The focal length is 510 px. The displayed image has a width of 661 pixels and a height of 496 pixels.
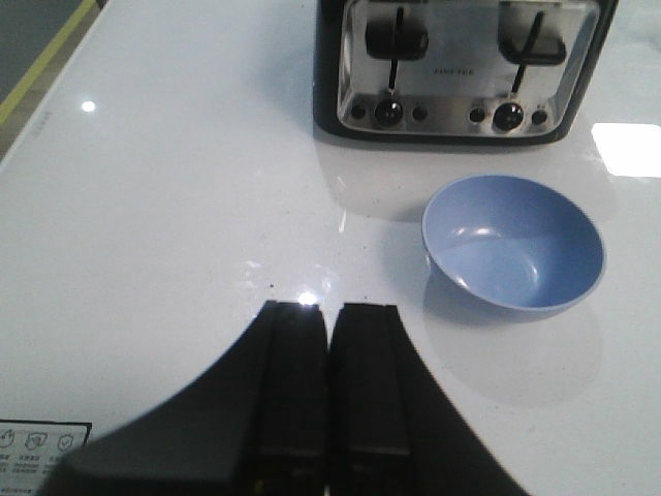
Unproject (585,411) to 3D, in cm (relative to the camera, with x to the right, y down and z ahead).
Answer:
(17.6, 12.9, 35.4)

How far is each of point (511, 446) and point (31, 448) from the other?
31.6 cm

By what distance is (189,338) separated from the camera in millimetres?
387

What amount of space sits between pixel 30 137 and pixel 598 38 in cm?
55.8

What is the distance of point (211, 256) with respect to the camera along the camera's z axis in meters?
0.44

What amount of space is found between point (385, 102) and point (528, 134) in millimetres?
145

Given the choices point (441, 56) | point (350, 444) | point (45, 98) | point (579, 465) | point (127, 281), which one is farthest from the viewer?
point (45, 98)

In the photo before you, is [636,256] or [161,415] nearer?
[161,415]

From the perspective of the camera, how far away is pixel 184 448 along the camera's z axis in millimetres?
65

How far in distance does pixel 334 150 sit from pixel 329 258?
0.462 ft

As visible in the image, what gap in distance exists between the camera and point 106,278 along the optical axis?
16.66 inches

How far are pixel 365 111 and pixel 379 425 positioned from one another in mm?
444

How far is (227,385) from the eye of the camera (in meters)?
0.08

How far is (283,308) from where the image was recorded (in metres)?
0.11

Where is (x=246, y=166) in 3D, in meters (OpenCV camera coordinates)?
(-0.086, -0.059, 0.512)

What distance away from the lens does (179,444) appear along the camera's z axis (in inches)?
2.60

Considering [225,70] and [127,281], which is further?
[225,70]

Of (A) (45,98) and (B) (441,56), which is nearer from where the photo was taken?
(B) (441,56)

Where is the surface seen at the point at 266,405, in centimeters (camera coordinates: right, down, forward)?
(-1.0, 2.9, 8.1)

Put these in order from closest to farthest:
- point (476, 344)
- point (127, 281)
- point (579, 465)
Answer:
point (579, 465)
point (476, 344)
point (127, 281)

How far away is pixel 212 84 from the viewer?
1.984 feet

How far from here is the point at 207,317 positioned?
0.40 metres

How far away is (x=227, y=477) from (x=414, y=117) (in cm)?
46.7
